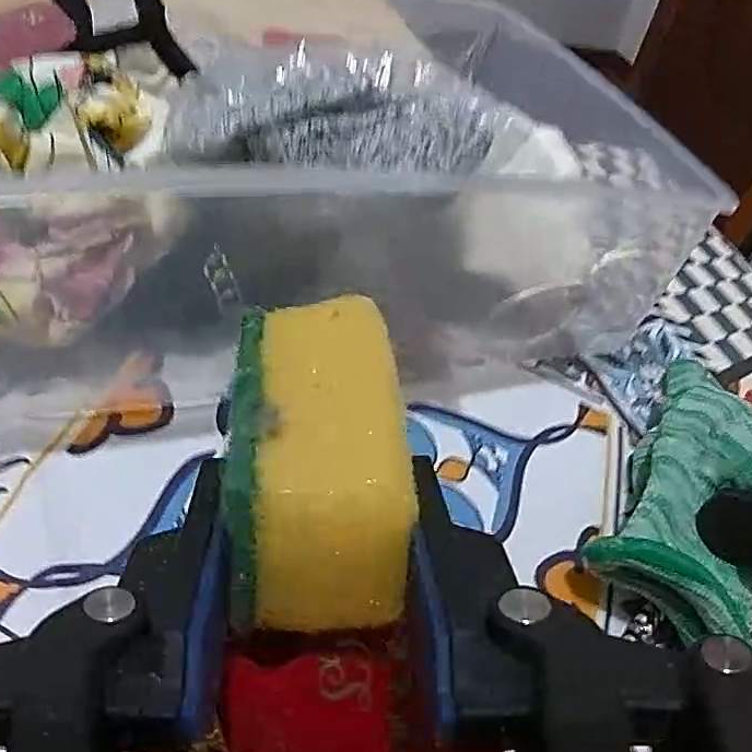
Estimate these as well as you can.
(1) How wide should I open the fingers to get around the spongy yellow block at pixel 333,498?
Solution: 24 mm.
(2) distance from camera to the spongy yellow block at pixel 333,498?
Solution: 95 mm.
